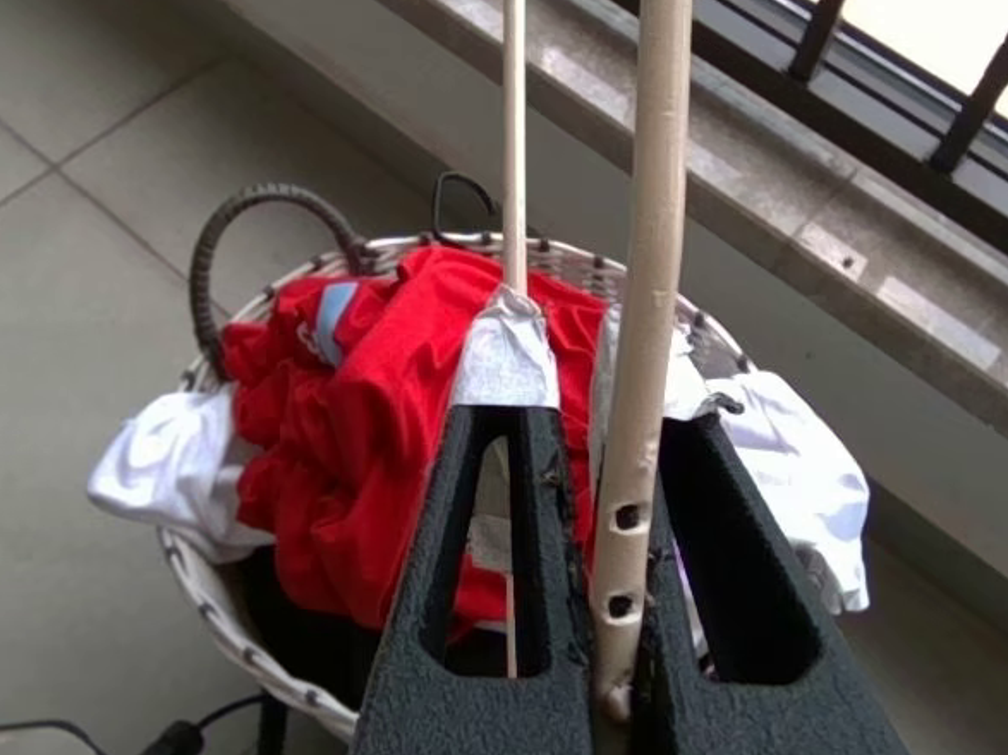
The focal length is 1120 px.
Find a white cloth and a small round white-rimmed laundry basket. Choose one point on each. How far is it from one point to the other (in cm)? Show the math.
White cloth: pixel (170, 467), depth ≈ 63.4 cm
Small round white-rimmed laundry basket: pixel (270, 673), depth ≈ 58.3 cm
Difference in the image plane ≈ 12.2 cm
Depth difference = 63.4 − 58.3 = 5.1 cm
Distance = √(difference in the image plane² + depth difference²) = √(12.2² + 5.1²) = 13.2 cm
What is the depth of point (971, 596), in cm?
96.2
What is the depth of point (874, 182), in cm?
86.3
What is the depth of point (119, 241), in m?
1.125
